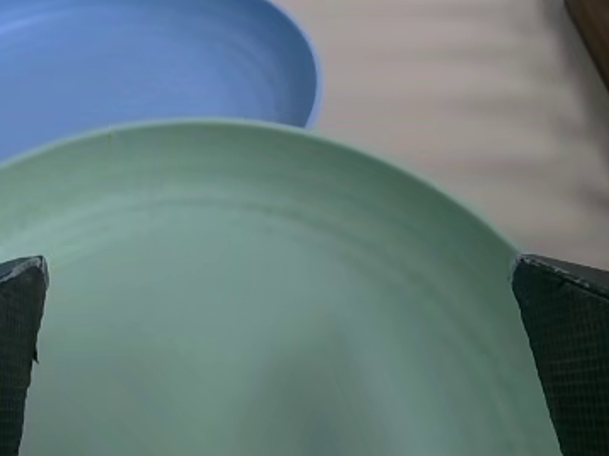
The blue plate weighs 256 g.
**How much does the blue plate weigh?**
The blue plate weighs 256 g.

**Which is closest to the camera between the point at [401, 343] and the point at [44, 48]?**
The point at [401, 343] sits closer.

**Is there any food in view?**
No, there's no food in view.

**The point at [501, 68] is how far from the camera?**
It's roughly 28.4 centimeters from the lens.

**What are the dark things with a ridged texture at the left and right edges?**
The gripper's fingers

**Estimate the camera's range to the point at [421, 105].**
It's about 26.5 centimeters away.

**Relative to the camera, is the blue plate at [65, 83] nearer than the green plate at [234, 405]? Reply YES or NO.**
NO

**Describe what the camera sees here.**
A close-up of a pale green plate between two dark textured gripper fingers, with part of a blue plate behind it on a light surface and a brown edge in the top right corner.

